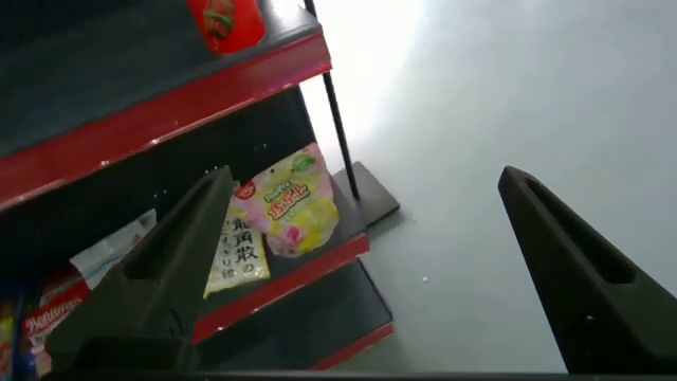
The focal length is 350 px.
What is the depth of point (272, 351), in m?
0.96
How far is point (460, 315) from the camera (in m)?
1.12
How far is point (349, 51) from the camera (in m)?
2.02
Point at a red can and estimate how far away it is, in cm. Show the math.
Pixel: (229, 19)
Edges: (199, 27), (264, 27)
Span in pixels = 264 - 199 = 65 px
Actual span ≈ 6.4 cm
Distance = focal length × actual span / span in pixels = 350 × 6.4 / 65 = 34.5 cm
